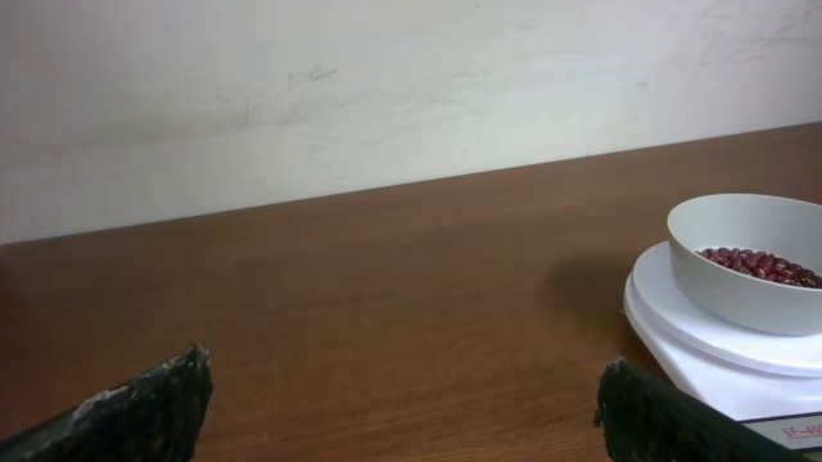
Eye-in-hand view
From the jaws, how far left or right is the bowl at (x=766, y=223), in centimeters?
right 27 cm
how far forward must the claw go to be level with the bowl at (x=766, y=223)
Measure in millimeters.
215 mm
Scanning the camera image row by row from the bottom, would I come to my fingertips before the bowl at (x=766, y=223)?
yes
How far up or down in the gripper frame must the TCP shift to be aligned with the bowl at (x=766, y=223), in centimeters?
down 6 cm
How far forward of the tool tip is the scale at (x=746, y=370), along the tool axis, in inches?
5 in
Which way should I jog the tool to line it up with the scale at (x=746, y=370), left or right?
right
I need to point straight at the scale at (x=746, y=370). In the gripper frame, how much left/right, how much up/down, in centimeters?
right 21 cm, then down 12 cm
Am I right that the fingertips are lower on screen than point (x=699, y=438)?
no
